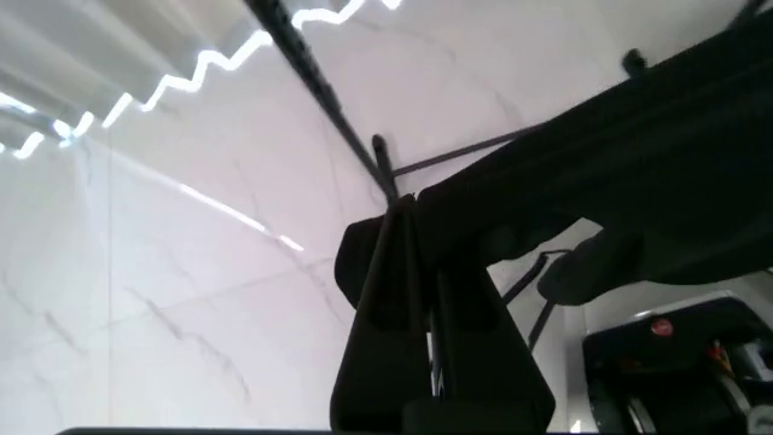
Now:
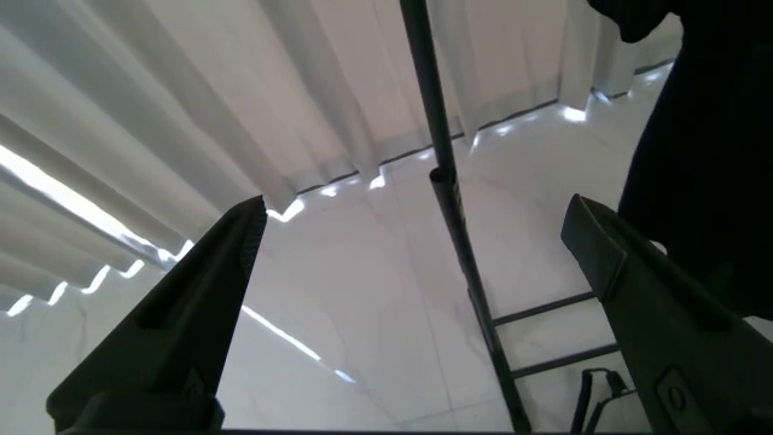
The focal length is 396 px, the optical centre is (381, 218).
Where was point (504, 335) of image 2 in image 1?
[402, 184]
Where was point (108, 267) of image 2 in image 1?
[0, 141]
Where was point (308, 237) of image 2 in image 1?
[215, 98]
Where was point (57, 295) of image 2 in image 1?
out of view
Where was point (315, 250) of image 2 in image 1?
[223, 112]
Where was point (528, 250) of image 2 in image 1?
[433, 102]
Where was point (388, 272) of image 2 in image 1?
[296, 130]
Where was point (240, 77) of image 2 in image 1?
out of view
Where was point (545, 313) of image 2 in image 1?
[443, 162]
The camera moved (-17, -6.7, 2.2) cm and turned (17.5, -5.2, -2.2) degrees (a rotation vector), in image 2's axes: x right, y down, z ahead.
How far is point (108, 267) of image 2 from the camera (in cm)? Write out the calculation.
Match in image 1: (0, 141)
Lens distortion: small
Without the rotation = (0, 141) rotated by (-17.5, 5.2, 2.2) degrees = (70, 252)
Parallax in x = 70 − 108 = -38 px
Pixels from centre = 70 − 381 = -311 px
Depth = (focal length × move right − pixels from centre × move ahead) / parallax = (396 × (-17) − (-311) × 2.2) / (-38) = (-6732 − (-684.2)) / (-38) = -6047.8 / (-38) = 159.2 cm
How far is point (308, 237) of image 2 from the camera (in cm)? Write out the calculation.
Match in image 1: (215, 98)
Lens distortion: small
Without the rotation = (215, 98) rotated by (-17.5, 5.2, 2.2) degrees = (264, 219)
Parallax in x = 264 − 308 = -44 px
Pixels from centre = 264 − 381 = -117 px
Depth = (focal length × move right − pixels from centre × move ahead) / parallax = (396 × (-17) − (-117) × 2.2) / (-44) = (-6732 − (-257.4)) / (-44) = -6474.6 / (-44) = 147.2 cm
